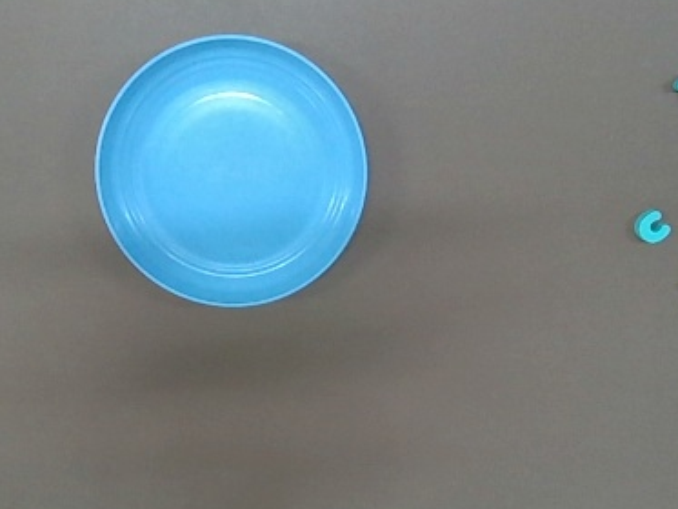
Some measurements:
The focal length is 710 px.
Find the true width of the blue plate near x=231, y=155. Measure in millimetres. 195 millimeters.
